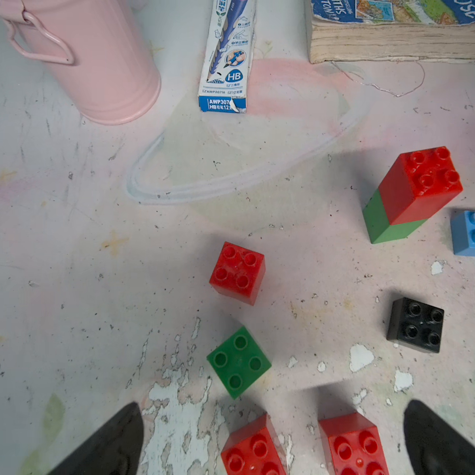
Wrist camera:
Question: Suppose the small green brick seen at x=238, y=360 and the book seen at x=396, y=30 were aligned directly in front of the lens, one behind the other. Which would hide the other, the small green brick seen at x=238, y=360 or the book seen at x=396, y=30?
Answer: the small green brick

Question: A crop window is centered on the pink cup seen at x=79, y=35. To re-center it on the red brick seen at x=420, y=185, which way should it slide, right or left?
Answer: right

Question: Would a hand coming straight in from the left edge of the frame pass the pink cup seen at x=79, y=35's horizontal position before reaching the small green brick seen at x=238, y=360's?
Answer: yes

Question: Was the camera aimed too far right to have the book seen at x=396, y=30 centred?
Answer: no

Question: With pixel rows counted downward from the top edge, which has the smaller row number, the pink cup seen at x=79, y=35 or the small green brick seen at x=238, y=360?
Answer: the pink cup

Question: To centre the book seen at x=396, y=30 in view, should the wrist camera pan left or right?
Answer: right

